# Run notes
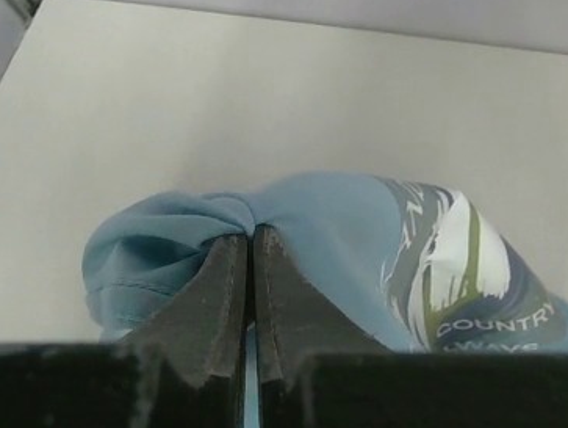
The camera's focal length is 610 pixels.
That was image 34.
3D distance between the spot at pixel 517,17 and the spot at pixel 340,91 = 7.0 in
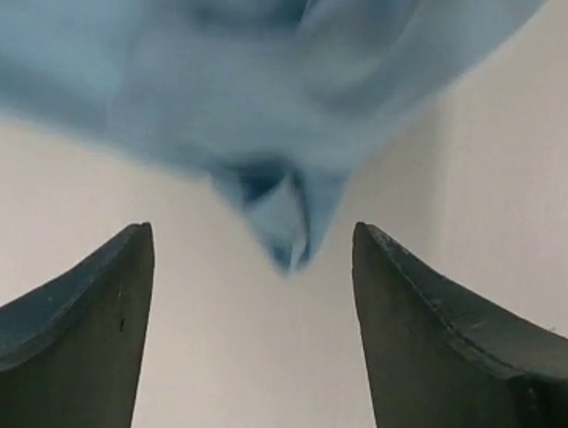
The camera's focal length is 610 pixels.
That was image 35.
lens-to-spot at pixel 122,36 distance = 11.4 in
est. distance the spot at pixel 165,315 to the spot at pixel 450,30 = 7.5 in
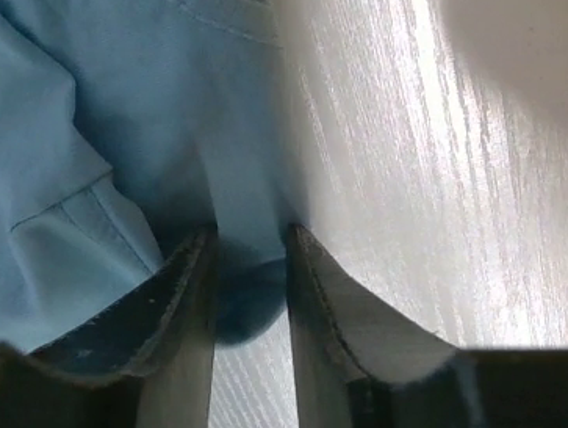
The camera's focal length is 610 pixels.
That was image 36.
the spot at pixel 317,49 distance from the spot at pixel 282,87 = 0.5 in
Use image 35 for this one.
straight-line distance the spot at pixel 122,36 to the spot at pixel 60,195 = 3.6 in
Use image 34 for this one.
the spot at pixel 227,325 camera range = 3.5 in
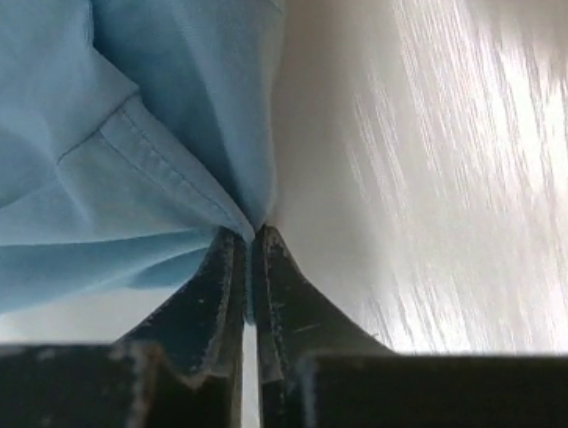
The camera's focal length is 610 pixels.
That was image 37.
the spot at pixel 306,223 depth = 6.2 in
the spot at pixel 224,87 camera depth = 5.2 in
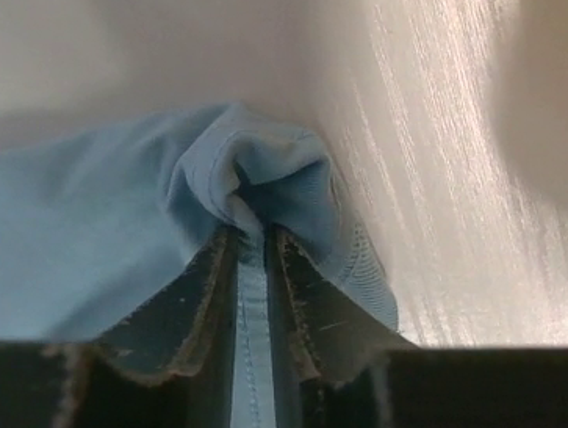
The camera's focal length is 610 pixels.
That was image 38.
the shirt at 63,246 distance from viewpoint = 6.4 in
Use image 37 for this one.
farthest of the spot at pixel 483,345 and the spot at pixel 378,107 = the spot at pixel 483,345
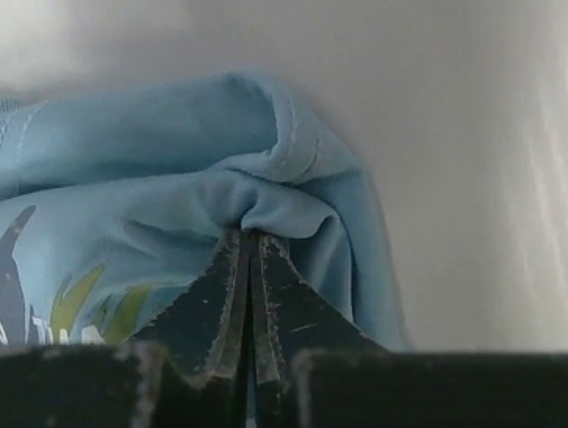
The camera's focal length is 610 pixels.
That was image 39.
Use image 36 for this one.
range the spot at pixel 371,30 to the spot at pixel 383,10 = 0.2 in
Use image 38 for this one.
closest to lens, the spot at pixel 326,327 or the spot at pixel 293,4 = the spot at pixel 326,327
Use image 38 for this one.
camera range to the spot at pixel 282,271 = 4.3 in
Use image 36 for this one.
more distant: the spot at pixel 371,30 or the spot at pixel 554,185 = the spot at pixel 554,185
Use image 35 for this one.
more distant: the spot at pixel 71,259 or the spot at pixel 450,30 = the spot at pixel 71,259
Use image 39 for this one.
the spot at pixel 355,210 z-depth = 5.6 in
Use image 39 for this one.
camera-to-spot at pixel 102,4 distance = 6.0 in
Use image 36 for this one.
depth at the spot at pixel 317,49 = 5.3 in
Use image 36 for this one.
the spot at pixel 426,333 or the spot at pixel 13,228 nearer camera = the spot at pixel 426,333
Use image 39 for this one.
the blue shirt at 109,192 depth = 6.1 in
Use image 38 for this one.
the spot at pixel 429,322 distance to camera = 6.6 in
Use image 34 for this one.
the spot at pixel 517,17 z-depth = 22.1 in
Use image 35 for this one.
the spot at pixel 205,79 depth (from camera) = 11.0 in
